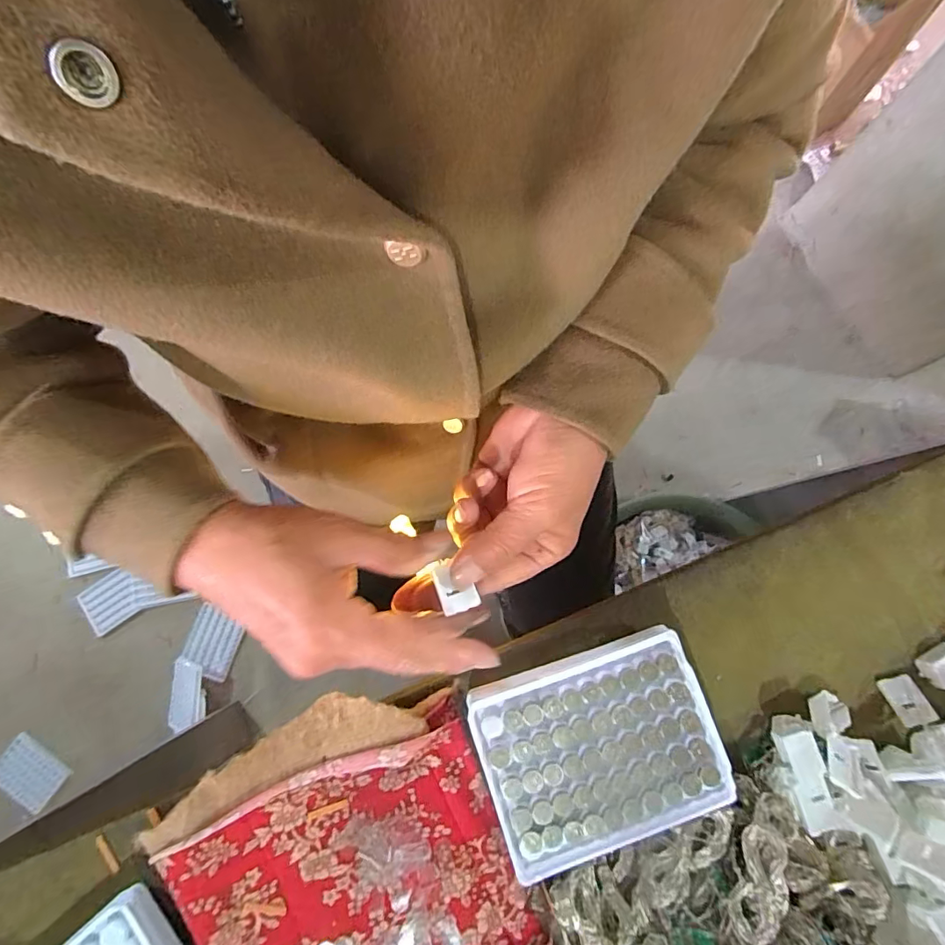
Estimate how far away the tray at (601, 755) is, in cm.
27.5
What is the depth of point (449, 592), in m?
0.252
